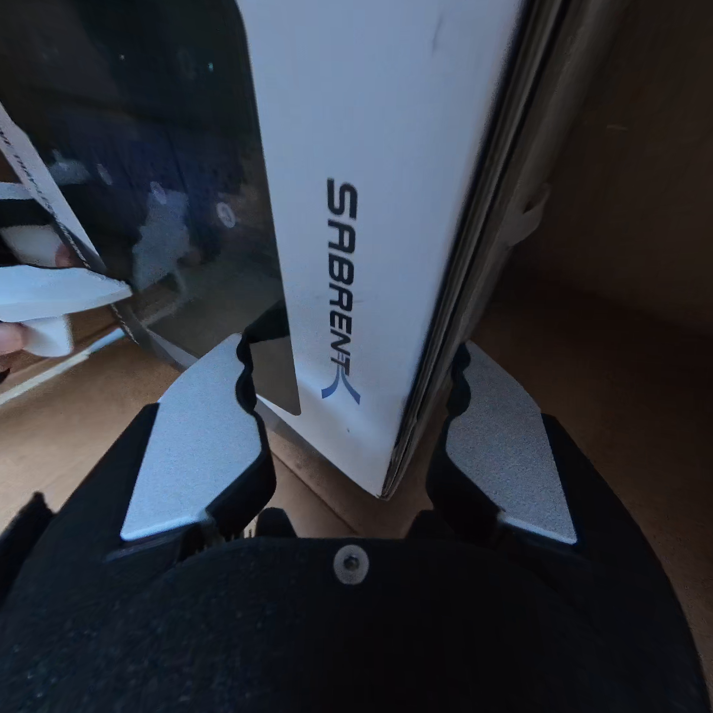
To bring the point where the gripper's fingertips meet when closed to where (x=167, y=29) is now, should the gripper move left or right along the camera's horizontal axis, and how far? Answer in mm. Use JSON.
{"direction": "left", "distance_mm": 41}

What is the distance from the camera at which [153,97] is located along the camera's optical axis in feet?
0.27

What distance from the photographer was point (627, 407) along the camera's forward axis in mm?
256

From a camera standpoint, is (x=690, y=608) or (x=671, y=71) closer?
(x=690, y=608)

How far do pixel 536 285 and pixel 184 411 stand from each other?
0.40m

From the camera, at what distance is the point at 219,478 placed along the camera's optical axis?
6.5cm

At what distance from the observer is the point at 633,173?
0.30 m

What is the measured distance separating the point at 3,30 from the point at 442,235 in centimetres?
15.8

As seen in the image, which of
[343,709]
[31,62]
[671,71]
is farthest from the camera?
[671,71]

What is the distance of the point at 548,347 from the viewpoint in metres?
0.30

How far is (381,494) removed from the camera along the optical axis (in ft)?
0.47

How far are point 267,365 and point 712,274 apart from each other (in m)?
0.43

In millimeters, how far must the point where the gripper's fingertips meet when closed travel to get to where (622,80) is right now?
371

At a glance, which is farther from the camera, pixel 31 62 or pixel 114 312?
pixel 114 312

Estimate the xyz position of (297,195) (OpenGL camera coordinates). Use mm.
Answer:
(-15, 40, -74)

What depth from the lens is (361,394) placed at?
4.22 inches

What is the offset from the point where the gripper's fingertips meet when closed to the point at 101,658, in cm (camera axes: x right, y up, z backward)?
(-3.1, -4.9, 10.4)

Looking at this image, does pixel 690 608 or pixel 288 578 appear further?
pixel 690 608

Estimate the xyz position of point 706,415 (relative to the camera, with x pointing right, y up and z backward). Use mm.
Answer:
(293, -50, -251)

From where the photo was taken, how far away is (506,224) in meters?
0.08

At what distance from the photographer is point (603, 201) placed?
1.080 ft

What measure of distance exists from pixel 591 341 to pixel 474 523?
32.8 centimetres

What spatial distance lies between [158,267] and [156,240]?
1.8cm

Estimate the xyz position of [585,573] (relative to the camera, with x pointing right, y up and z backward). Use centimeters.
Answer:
(4.0, -3.8, -5.2)

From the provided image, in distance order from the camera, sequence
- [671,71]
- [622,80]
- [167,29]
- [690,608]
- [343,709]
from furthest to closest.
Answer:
[622,80] → [671,71] → [690,608] → [167,29] → [343,709]

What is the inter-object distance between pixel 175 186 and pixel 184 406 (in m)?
0.07

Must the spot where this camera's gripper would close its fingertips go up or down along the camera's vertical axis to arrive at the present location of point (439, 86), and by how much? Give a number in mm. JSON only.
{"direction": "up", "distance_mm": 33}
